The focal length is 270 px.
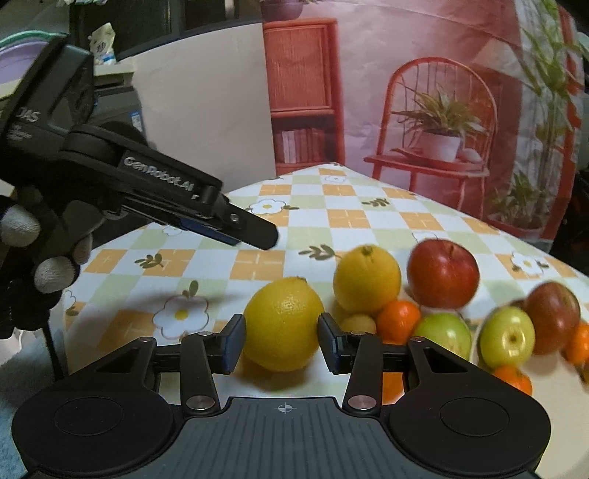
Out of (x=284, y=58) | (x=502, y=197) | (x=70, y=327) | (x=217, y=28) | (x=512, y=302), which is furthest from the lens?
(x=217, y=28)

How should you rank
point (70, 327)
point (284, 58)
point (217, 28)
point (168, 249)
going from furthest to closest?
point (217, 28)
point (284, 58)
point (168, 249)
point (70, 327)

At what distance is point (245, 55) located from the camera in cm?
86.8

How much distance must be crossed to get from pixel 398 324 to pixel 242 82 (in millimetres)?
1092

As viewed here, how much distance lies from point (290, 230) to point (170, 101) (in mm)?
1044

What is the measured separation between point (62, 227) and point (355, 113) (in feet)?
2.541

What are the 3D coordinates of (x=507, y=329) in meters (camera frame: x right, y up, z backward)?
(0.156, -0.050, -0.138)

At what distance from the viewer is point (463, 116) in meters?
0.628

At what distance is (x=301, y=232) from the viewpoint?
0.346 m

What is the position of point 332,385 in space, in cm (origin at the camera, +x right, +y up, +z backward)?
(3.5, -8.8, -17.3)

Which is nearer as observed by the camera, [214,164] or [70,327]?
[70,327]

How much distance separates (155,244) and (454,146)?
858 mm

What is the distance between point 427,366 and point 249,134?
1141mm

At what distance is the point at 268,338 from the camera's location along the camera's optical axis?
0.133m

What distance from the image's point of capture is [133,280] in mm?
284

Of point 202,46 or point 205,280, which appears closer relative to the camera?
point 205,280

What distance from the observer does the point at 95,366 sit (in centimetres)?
6.3

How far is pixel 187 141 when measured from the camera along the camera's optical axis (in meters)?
1.098

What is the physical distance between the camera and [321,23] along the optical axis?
21.39 inches

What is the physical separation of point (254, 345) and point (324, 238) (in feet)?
0.712

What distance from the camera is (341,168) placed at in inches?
22.90

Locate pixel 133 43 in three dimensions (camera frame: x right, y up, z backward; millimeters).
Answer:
(-738, 1062, -897)
